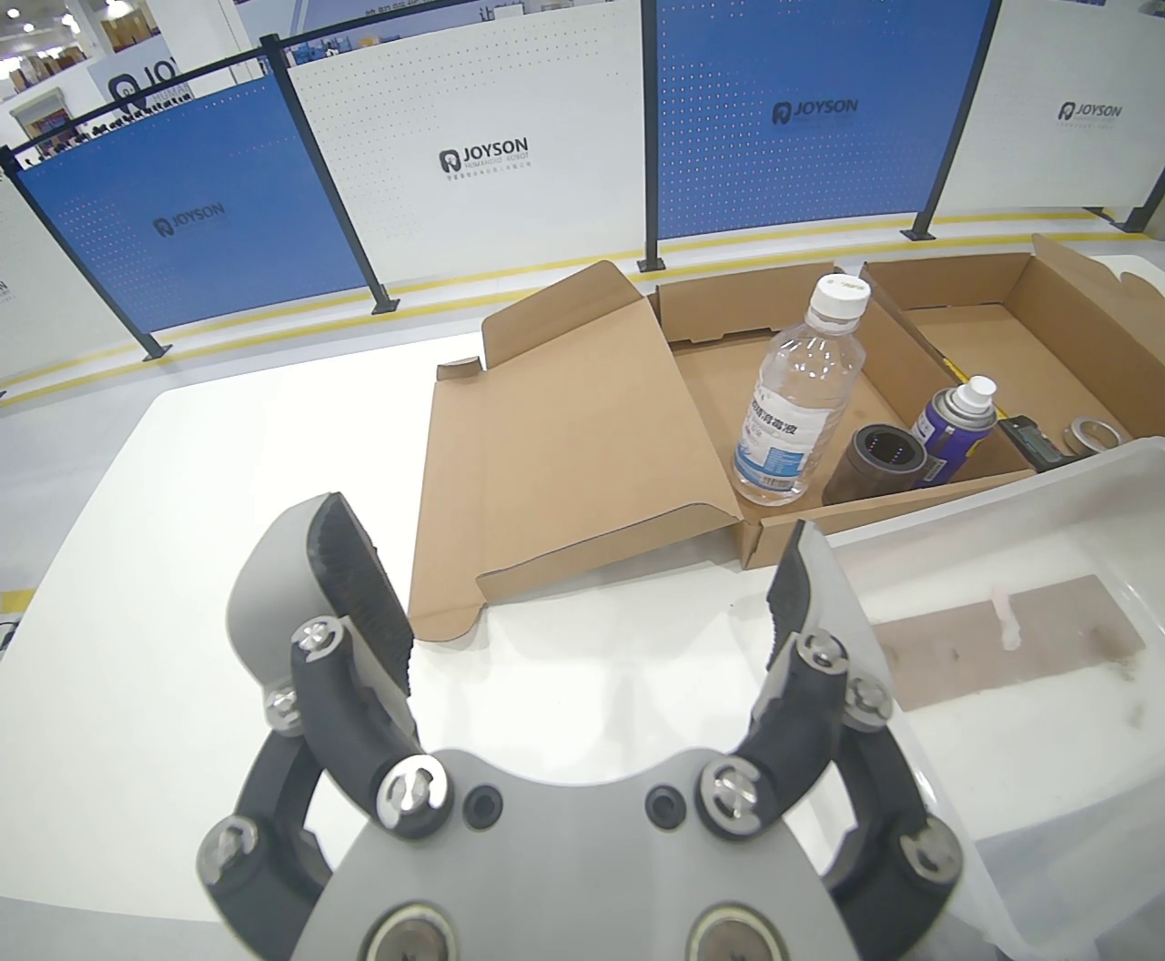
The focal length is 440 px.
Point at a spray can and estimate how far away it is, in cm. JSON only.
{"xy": [960, 415], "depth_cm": 28.8}
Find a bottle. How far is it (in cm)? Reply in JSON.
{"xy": [811, 369], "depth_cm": 27.4}
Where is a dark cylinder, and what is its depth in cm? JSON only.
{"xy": [884, 459], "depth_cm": 32.9}
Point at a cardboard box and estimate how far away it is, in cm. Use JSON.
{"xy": [592, 439], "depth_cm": 39.1}
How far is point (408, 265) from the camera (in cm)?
226.3
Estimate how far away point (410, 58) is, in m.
1.62
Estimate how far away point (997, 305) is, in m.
0.50
